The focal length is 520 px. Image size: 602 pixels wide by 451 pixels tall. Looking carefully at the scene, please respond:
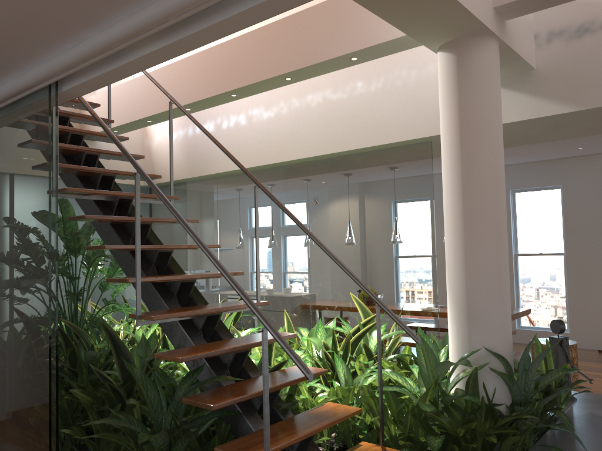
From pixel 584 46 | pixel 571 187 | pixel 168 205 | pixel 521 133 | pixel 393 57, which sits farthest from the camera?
pixel 571 187

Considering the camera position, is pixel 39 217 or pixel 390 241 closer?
pixel 39 217

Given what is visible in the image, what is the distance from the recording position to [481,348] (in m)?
2.57

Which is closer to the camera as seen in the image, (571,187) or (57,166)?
(57,166)

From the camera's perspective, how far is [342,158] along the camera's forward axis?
4.42 metres

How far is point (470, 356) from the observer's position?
8.83ft

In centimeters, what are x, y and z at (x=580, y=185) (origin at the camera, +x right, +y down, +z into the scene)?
(397, -57, 740)

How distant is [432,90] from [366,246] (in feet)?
4.30

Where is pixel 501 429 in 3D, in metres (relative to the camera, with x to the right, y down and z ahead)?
(0.90, 0.92, 2.35)

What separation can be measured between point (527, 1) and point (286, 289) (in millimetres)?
3037

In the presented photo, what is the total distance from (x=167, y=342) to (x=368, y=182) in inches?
78.7

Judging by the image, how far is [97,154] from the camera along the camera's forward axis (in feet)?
11.4

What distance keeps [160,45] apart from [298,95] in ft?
8.54

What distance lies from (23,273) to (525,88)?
3132mm

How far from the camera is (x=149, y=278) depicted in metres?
2.57

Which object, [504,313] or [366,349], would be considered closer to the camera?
[504,313]

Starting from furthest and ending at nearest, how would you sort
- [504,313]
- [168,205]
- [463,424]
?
[504,313] → [463,424] → [168,205]

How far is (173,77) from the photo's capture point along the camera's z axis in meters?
4.44

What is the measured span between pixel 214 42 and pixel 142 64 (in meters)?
3.29

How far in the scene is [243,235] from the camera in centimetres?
516

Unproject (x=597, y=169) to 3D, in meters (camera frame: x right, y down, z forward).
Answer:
(4.13, -0.78, 7.27)

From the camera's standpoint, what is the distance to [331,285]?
14.6ft

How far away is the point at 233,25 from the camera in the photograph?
186cm
